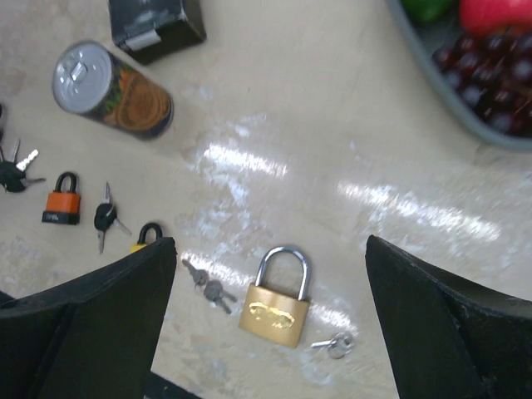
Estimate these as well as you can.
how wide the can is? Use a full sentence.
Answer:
The can is roughly 67 millimetres across.
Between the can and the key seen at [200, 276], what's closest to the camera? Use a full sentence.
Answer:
Comparing how far the can and the key seen at [200, 276] are from the camera, the nearer is the can.
